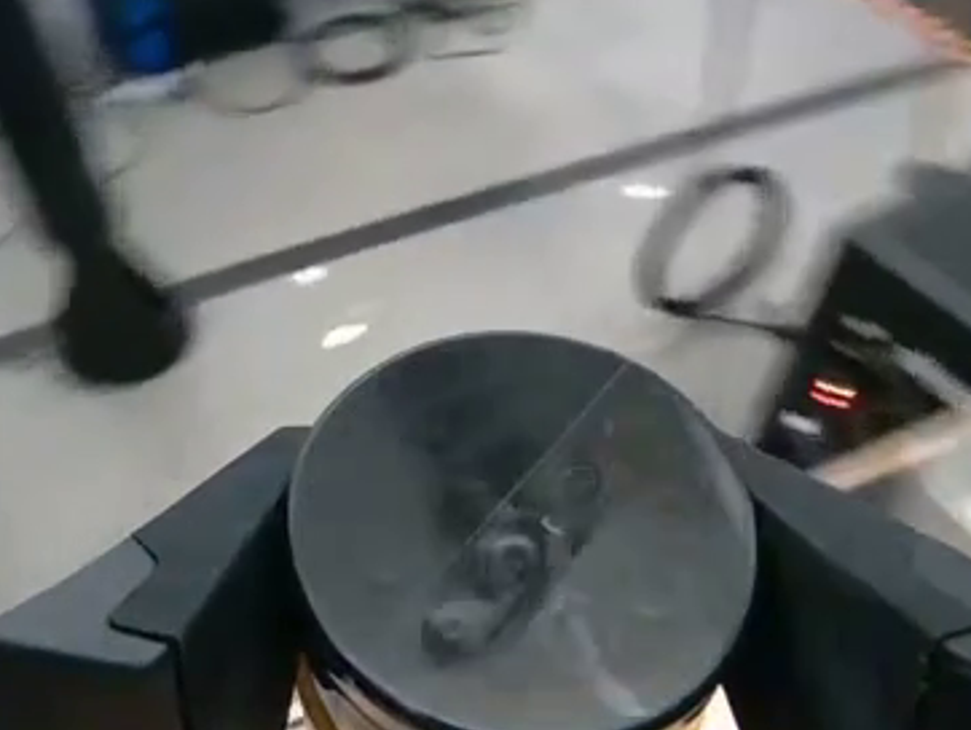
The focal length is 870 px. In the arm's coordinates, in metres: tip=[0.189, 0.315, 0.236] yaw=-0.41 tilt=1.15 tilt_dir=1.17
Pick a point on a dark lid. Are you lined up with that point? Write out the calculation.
Dark lid: at (521, 540)
Where the gripper would land if lowered vertically: (486, 479)
Gap right in the picture ≈ 0.001 m
Gap up in the picture ≈ -0.022 m
Picture right, in the arm's axes = (cos(yaw), sin(yaw)) = (cos(-0.41), sin(-0.41)) = (0.917, -0.399)
Picture up, in the arm's axes = (-sin(yaw), cos(yaw)) = (0.399, 0.917)
Move = gap right × picture right + gap up × picture up = 0.001 × (0.917, -0.399) + (-0.022) × (0.399, 0.917) = (-0.008, -0.021) m
New position = tip + move = (0.189, 0.315) + (-0.008, -0.021) = (0.181, 0.294) m
Distance to move = √((-0.008)² + (-0.021)²) = 0.022 m
Lined up (within 0.02 m)? 0.022 ≥ 0.02, so no
